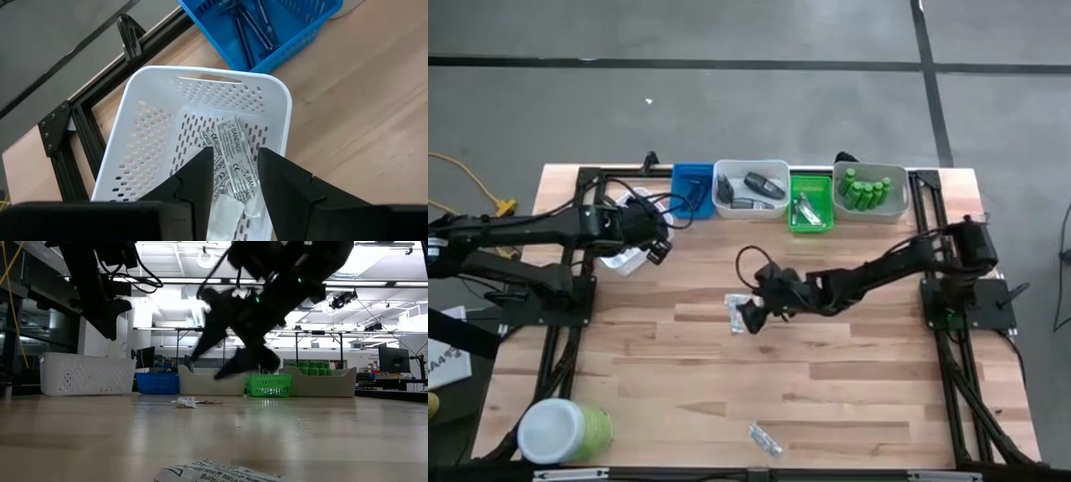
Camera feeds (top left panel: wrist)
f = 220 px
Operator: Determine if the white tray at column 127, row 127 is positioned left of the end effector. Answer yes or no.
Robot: Yes.
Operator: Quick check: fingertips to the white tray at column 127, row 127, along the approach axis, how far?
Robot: 0.094 meters or so.
